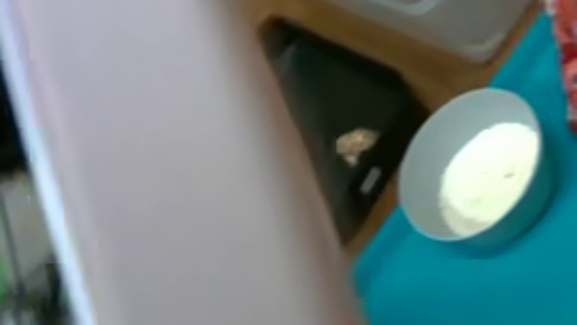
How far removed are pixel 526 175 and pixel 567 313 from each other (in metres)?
0.107

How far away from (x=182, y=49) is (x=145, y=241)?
0.067 feet

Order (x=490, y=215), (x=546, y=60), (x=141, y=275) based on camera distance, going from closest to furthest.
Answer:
(x=141, y=275)
(x=490, y=215)
(x=546, y=60)

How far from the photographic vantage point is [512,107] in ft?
1.617

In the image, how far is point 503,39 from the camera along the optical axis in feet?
1.880

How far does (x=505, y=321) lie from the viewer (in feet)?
1.506

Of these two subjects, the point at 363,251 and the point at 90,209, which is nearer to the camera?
the point at 90,209

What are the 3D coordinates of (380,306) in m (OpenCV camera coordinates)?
(0.074, 0.117, 0.550)

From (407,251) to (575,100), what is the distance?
0.185 metres

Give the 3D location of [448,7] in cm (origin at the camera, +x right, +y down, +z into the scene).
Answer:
(12.1, -11.7, 52.1)

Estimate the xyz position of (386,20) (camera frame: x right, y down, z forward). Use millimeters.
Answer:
(92, -131, 647)

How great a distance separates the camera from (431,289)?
519mm

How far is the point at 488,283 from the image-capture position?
484 mm

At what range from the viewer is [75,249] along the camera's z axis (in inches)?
2.70

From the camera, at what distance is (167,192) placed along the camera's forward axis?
0.071m

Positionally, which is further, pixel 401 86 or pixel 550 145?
pixel 401 86

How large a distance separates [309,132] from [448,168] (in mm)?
201

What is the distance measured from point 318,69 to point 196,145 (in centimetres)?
68.5

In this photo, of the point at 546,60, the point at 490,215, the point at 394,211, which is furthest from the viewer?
the point at 394,211

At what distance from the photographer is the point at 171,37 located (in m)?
0.076

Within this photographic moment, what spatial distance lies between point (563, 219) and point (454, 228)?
8.7cm

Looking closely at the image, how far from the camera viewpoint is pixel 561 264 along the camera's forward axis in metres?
0.447
